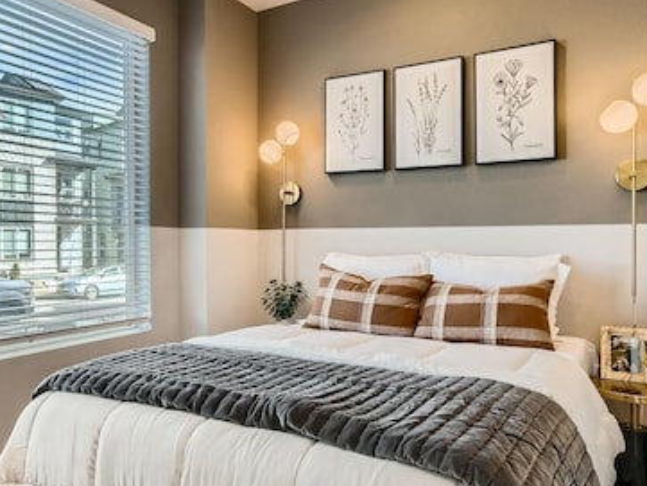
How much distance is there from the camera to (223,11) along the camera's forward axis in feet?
11.4

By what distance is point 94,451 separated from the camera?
157cm

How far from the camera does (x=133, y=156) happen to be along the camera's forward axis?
3145mm

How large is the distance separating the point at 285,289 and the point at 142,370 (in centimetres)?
172

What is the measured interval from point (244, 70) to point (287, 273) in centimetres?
140

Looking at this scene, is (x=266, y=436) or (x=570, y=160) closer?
(x=266, y=436)

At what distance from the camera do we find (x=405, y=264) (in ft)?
9.76

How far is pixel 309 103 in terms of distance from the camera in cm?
361

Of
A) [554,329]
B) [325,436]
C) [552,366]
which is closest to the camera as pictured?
[325,436]

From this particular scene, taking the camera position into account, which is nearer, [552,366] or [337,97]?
[552,366]

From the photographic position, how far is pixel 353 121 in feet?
11.2

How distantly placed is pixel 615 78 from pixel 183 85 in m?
2.42

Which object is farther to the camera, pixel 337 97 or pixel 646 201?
pixel 337 97

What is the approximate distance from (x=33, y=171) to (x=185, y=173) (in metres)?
0.97

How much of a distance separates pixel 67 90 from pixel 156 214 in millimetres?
849

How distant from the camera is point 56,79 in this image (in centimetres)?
270

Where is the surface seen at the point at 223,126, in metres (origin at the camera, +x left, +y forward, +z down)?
(0.65, 3.47, -0.75)

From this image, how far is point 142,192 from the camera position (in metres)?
3.18

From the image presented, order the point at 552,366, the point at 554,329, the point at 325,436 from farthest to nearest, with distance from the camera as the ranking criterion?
the point at 554,329 > the point at 552,366 > the point at 325,436

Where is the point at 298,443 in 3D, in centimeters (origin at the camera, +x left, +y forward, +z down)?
(6, 135, 49)

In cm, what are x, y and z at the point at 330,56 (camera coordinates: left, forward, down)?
(-4, 352, -121)

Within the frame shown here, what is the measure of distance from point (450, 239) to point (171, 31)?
2.12 m

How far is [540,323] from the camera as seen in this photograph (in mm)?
2402
